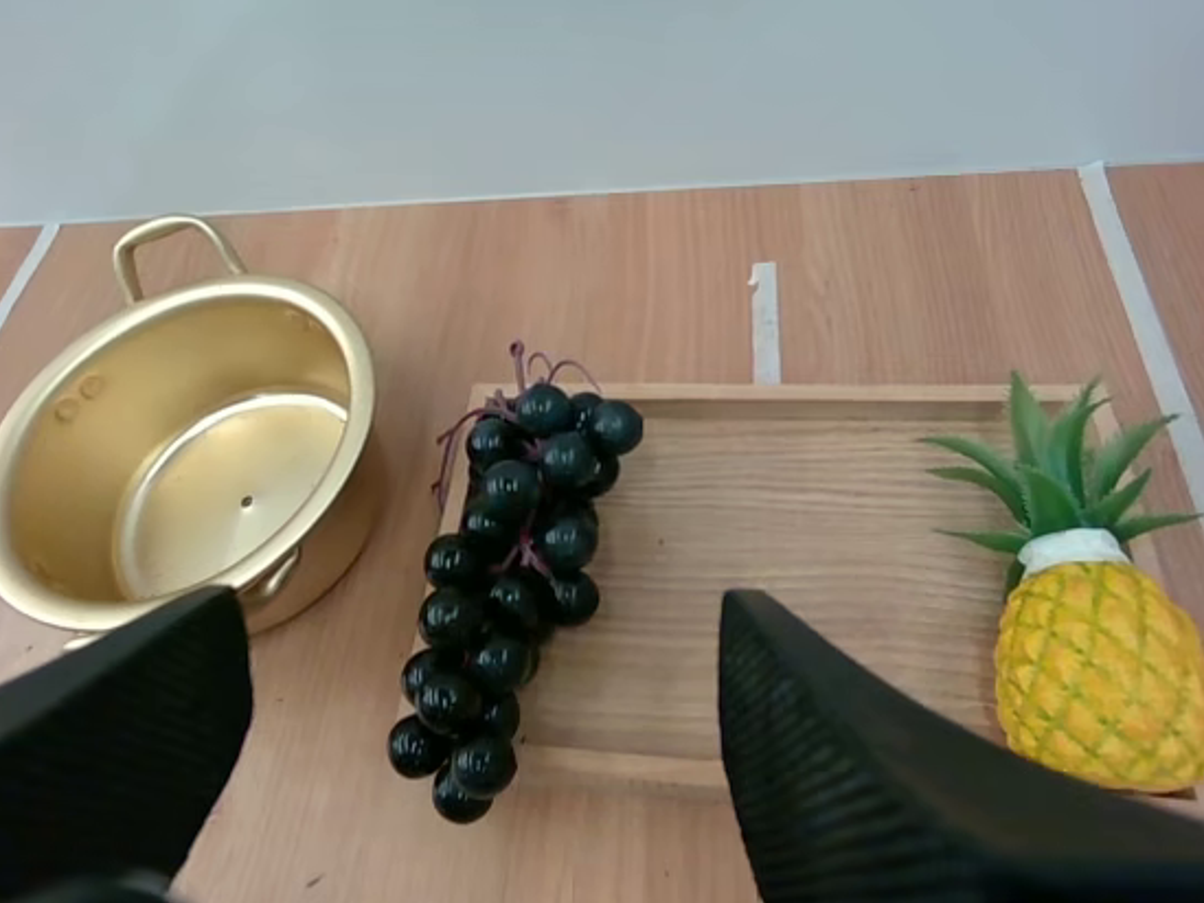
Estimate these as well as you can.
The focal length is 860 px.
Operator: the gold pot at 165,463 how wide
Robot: 16.0 cm
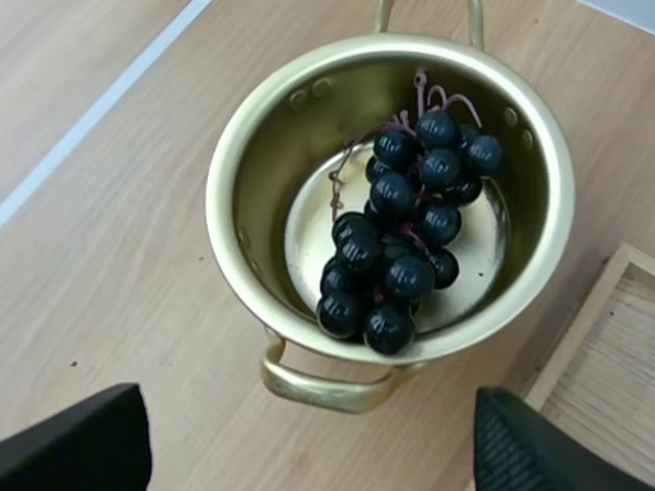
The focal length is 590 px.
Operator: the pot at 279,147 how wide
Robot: 16.3 cm
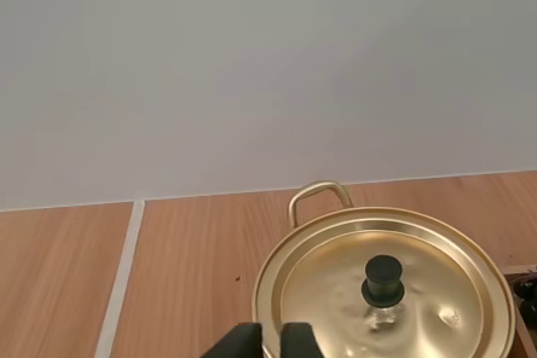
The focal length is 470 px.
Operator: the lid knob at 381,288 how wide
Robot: 2.4 cm
